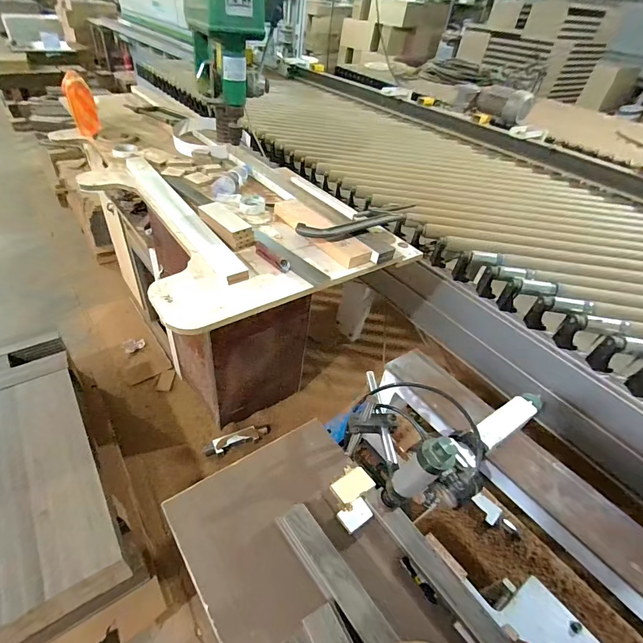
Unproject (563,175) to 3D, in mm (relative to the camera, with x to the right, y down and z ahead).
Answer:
(1365, -822, 2285)

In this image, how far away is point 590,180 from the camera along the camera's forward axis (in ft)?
7.274

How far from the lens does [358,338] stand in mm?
2201

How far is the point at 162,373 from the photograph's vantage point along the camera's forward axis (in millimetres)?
1843

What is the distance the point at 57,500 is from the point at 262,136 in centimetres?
213.4

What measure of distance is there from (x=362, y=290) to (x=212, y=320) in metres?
1.419

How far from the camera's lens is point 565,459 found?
4.241 ft

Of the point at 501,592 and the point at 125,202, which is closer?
the point at 501,592

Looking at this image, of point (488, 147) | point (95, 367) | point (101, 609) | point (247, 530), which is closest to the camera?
point (247, 530)

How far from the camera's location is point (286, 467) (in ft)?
2.426

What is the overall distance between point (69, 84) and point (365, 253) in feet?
4.662

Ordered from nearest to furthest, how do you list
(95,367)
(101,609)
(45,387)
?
(101,609)
(45,387)
(95,367)

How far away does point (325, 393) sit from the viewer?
1.856m

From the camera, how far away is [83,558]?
0.860 meters

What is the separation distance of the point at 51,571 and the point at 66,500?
0.617ft

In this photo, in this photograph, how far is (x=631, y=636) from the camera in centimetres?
82.6

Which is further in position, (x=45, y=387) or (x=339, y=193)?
(x=339, y=193)

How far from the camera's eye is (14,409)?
44.42 inches

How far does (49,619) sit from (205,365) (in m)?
0.852

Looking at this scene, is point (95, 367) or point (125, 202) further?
point (95, 367)

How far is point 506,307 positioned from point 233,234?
99.0 cm

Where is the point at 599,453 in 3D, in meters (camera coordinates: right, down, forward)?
(0.878, 0.428, 1.219)

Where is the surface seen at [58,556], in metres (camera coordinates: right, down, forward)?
(-0.712, 0.633, 0.858)
